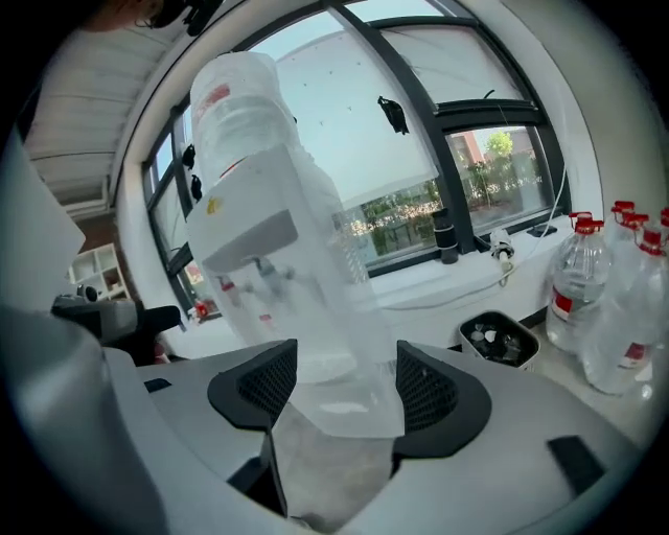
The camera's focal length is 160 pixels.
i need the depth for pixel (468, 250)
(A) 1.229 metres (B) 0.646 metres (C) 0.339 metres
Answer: (B)
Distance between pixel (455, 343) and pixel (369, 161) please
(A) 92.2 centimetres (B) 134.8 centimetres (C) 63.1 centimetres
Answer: (A)
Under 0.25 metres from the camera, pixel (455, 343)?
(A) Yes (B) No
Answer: (B)
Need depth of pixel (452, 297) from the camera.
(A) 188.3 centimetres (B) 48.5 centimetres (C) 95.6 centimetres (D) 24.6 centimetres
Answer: (B)
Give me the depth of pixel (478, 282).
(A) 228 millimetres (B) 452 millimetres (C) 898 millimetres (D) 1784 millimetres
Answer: (B)
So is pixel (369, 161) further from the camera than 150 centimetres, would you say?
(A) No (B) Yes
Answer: (A)
